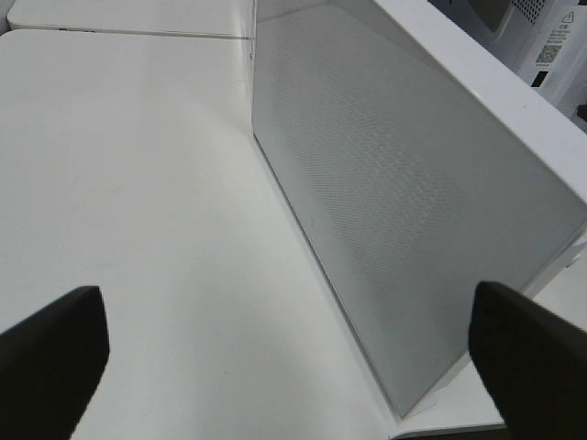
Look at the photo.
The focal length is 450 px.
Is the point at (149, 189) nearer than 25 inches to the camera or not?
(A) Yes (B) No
A
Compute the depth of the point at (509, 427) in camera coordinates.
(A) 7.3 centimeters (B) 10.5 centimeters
B
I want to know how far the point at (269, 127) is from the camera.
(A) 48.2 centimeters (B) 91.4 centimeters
A
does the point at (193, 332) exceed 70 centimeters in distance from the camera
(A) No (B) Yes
A
